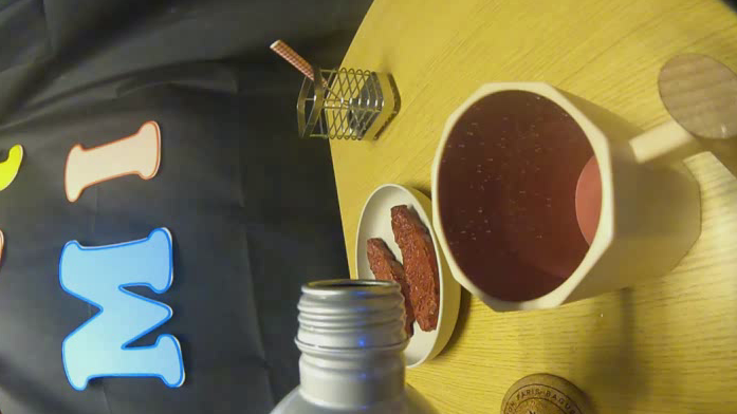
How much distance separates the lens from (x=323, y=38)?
0.728m

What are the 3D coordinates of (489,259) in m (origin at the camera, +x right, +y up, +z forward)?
(0.047, -0.021, 0.128)

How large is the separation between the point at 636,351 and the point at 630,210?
128 mm

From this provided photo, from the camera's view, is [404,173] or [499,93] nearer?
[499,93]

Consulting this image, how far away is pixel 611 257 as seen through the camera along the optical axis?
72 mm

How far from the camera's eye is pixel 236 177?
2.206 ft

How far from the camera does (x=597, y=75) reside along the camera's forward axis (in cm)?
17.0

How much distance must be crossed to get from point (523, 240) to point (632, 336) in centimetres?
9.3

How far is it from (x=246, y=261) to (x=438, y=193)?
1.765ft

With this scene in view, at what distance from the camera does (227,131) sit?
724mm

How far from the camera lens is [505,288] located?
4.33 inches

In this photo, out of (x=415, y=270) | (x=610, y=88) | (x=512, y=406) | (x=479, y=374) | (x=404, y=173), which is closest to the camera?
(x=610, y=88)

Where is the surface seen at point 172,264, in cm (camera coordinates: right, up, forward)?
(-36.2, -10.4, 56.3)

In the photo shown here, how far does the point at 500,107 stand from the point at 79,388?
0.773 m

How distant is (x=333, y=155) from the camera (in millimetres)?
670

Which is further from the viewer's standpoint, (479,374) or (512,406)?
(479,374)

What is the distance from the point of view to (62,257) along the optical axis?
0.515 m

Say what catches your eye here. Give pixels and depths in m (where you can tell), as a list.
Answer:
- white cup (646, 222): 0.074 m
- wooden disc (706, 94)
- wire holder (347, 102)
